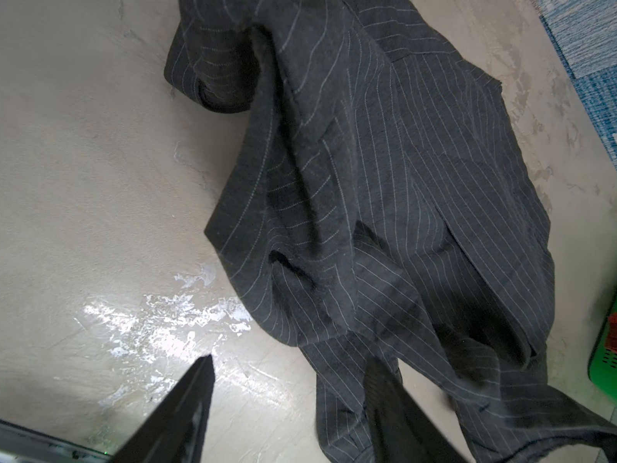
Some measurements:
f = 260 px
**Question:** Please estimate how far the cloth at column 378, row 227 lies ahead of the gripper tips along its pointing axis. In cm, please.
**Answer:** 18.7

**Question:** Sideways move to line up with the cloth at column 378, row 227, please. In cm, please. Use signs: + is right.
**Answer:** +10.1

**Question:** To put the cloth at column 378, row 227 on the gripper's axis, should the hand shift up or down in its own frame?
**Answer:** down

